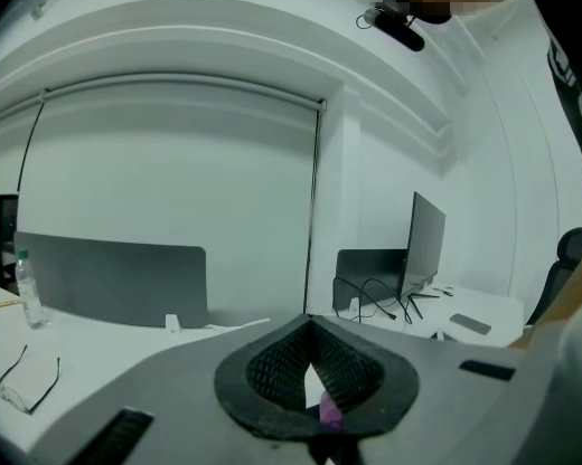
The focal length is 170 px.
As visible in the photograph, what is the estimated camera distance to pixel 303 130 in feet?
2.627

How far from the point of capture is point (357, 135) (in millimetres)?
663

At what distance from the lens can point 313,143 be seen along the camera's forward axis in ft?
2.704

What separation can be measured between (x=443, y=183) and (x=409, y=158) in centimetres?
48.2

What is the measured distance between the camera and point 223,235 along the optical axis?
0.711m

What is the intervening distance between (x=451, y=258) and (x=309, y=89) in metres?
1.467

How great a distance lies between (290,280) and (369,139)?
31.89 inches

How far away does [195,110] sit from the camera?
24.74 inches

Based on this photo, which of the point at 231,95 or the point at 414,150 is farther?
the point at 414,150

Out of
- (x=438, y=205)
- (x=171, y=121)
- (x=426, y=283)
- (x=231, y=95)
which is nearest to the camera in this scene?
(x=171, y=121)

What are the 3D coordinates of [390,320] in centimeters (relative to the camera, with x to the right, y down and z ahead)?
(36.0, 33.0, 51.7)

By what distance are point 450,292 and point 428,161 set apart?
89.4 cm

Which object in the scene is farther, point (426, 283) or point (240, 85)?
point (426, 283)

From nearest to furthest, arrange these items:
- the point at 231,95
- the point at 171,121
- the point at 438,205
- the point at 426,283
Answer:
1. the point at 171,121
2. the point at 231,95
3. the point at 426,283
4. the point at 438,205

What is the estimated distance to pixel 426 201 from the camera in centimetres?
51.5

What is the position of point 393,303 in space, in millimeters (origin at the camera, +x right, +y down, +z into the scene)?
(459, 328, 648)

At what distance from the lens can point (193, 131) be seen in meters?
0.637

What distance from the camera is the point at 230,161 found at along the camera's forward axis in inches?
27.57

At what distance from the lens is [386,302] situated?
663 mm

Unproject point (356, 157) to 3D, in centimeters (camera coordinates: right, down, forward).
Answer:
(27.9, -33.2, 66.1)

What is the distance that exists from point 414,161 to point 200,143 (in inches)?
46.51

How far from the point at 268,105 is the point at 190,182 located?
52.5cm

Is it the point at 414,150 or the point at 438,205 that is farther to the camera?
the point at 438,205
